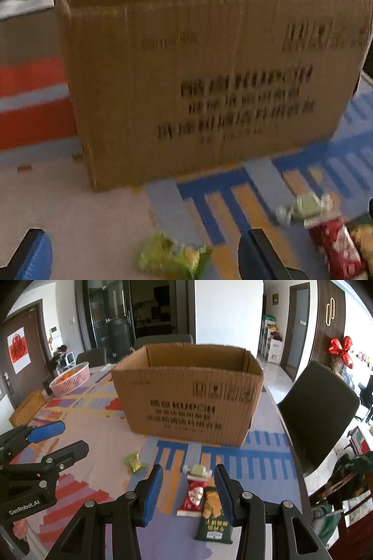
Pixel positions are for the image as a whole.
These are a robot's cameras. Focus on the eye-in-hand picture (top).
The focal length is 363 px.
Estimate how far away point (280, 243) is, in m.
0.245
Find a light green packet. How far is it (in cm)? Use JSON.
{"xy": [172, 257], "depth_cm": 22.7}
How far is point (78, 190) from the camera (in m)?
0.287
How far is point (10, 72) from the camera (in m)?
0.421
